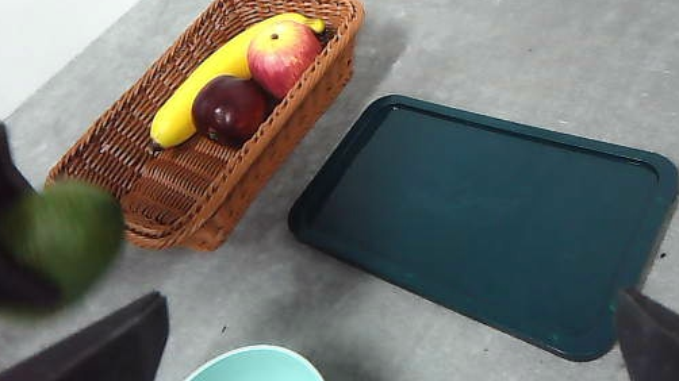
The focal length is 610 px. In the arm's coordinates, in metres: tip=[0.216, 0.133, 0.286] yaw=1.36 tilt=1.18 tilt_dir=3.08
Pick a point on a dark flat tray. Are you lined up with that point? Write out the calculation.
Dark flat tray: pixel (488, 219)
Spot straight below the gripper: below the image
Offset right in the image ~ -0.010 m
Offset up in the image ~ 0.220 m
Image right, in the arm's axes = (cos(yaw), sin(yaw)) = (cos(1.36), sin(1.36)) = (0.209, 0.978)
Image up, in the arm's axes = (-sin(yaw), cos(yaw)) = (-0.978, 0.209)
Move = offset right * image right + offset up * image up = -0.010 * (0.209, 0.978) + 0.220 * (-0.978, 0.209) = (-0.217, 0.036) m
Target = tip + move = (0.216, 0.133) + (-0.217, 0.036) = (-0.001, 0.169) m
Length of the move = sqrt((-0.217)**2 + 0.036**2) = 0.220 m
Lined up (within 0.02 m)? 0.220 >= 0.02, so no
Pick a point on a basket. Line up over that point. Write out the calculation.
Basket: pixel (338, 45)
Spot straight below the gripper: below the image
Offset right in the image ~ -0.110 m
Offset up in the image ~ 0.385 m
Image right, in the arm's axes = (cos(yaw), sin(yaw)) = (cos(1.36), sin(1.36)) = (0.209, 0.978)
Image up, in the arm's axes = (-sin(yaw), cos(yaw)) = (-0.978, 0.209)
Move = offset right * image right + offset up * image up = -0.110 * (0.209, 0.978) + 0.385 * (-0.978, 0.209) = (-0.400, -0.027) m
Target = tip + move = (0.216, 0.133) + (-0.400, -0.027) = (-0.184, 0.106) m
Length of the move = sqrt((-0.400)**2 + (-0.027)**2) = 0.401 m
Lined up already (within 0.02 m)? 0.401 >= 0.02, so no
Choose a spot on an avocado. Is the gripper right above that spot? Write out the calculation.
Avocado: pixel (62, 237)
Spot straight below the gripper: below the image
Offset right in the image ~ -0.181 m
Offset up in the image ~ 0.108 m
Image right, in the arm's axes = (cos(yaw), sin(yaw)) = (cos(1.36), sin(1.36)) = (0.209, 0.978)
Image up, in the arm's axes = (-sin(yaw), cos(yaw)) = (-0.978, 0.209)
Move = offset right * image right + offset up * image up = -0.181 * (0.209, 0.978) + 0.108 * (-0.978, 0.209) = (-0.143, -0.154) m
Target = tip + move = (0.216, 0.133) + (-0.143, -0.154) = (0.073, -0.021) m
Length of the move = sqrt((-0.143)**2 + (-0.154)**2) = 0.210 m
Lined up (within 0.02 m)? 0.210 >= 0.02, so no
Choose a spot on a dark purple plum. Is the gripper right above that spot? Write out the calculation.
Dark purple plum: pixel (229, 107)
Spot straight below the gripper: below the image
Offset right in the image ~ -0.209 m
Offset up in the image ~ 0.339 m
Image right, in the arm's axes = (cos(yaw), sin(yaw)) = (cos(1.36), sin(1.36)) = (0.209, 0.978)
Image up, in the arm's axes = (-sin(yaw), cos(yaw)) = (-0.978, 0.209)
Move = offset right * image right + offset up * image up = -0.209 * (0.209, 0.978) + 0.339 * (-0.978, 0.209) = (-0.375, -0.134) m
Target = tip + move = (0.216, 0.133) + (-0.375, -0.134) = (-0.159, -0.001) m
Length of the move = sqrt((-0.375)**2 + (-0.134)**2) = 0.398 m
Lined up (within 0.02 m)? 0.398 >= 0.02, so no
